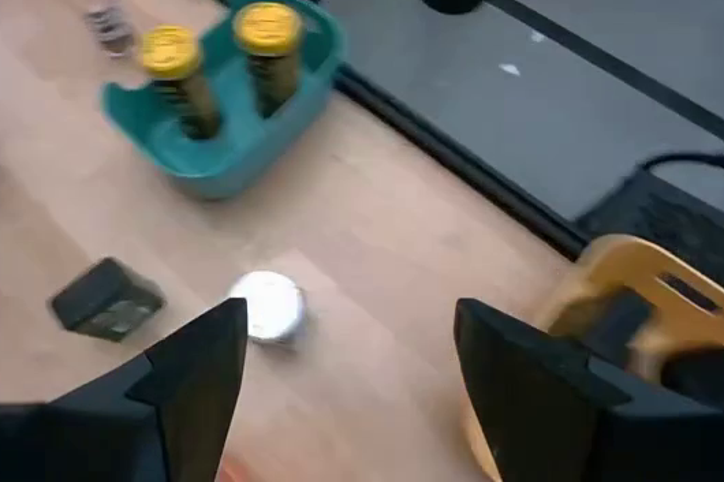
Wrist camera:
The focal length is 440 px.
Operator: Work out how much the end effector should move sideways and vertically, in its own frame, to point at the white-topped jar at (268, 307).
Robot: left: 37 mm / down: 87 mm
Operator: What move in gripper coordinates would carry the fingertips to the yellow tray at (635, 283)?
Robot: right: 215 mm / down: 79 mm / forward: 177 mm
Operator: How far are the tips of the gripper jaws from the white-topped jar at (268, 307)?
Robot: approximately 183 mm
